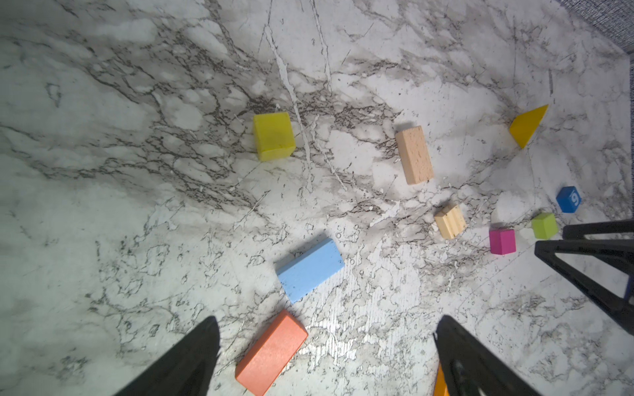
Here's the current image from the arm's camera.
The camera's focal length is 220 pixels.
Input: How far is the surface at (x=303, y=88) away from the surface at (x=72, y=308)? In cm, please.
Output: 25.0 cm
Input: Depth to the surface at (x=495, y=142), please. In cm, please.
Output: 32.2 cm
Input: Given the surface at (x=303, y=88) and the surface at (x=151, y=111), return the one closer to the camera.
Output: the surface at (x=151, y=111)
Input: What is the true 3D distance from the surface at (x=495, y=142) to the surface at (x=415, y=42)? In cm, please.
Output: 17.6 cm
